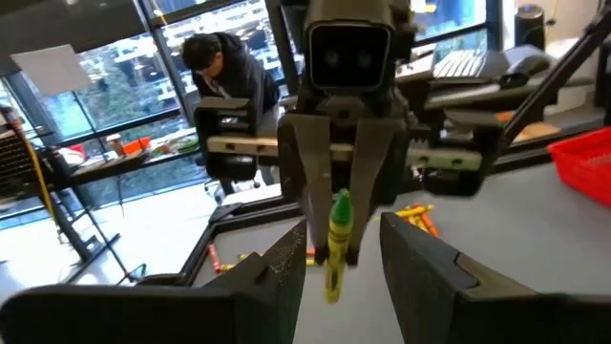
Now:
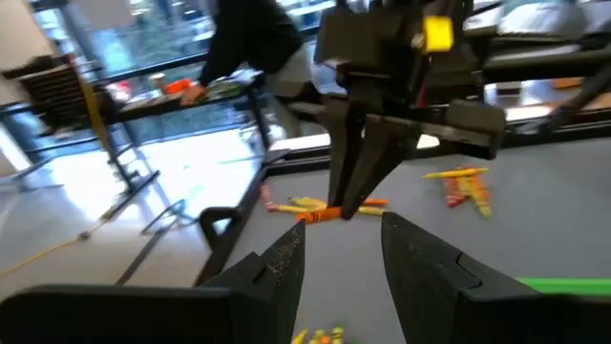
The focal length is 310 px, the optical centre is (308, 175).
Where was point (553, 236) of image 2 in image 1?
[502, 271]
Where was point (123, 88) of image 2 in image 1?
[75, 152]
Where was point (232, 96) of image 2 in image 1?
[193, 152]
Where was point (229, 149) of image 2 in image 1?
[195, 205]
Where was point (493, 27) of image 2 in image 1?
[426, 72]
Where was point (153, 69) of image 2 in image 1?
[113, 129]
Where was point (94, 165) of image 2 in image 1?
[41, 236]
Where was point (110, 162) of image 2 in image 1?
[60, 232]
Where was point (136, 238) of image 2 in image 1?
hidden
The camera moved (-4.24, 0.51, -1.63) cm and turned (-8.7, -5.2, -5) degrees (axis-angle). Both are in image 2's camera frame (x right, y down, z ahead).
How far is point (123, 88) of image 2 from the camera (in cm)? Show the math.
In image 1: (75, 152)
Lens distortion: small
With the camera's turn undone = (75, 152) rotated by (8.7, 5.2, 5) degrees = (116, 88)
Disparity in x = 116 - 123 = -7 px, too small to triangulate
Depth ≈ 219.5 cm
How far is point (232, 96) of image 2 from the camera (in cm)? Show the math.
In image 1: (193, 152)
Lens distortion: small
With the camera's turn undone = (193, 152) rotated by (8.7, 5.2, 5) degrees = (226, 96)
Disparity in x = 226 - 232 = -6 px, too small to triangulate
Depth ≈ 178.8 cm
